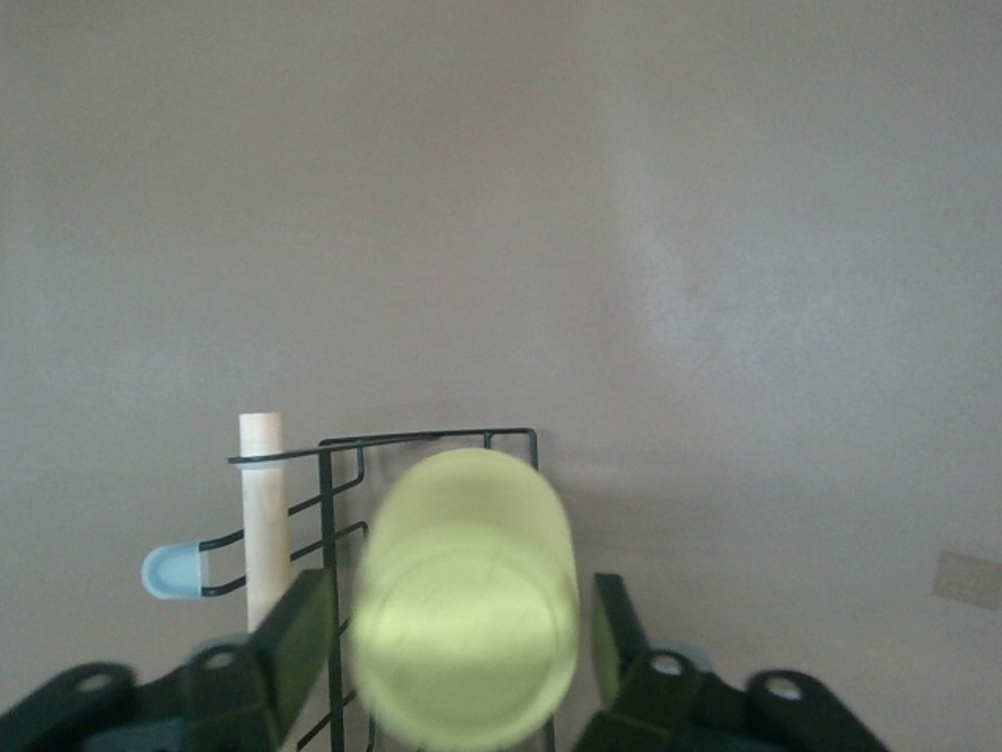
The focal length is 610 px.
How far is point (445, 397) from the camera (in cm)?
36.2
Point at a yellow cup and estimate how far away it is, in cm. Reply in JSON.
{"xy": [464, 622], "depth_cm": 13.7}
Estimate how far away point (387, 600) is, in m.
0.137
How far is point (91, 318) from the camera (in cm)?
41.5
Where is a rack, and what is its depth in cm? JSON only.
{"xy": [353, 445], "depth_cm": 35.6}
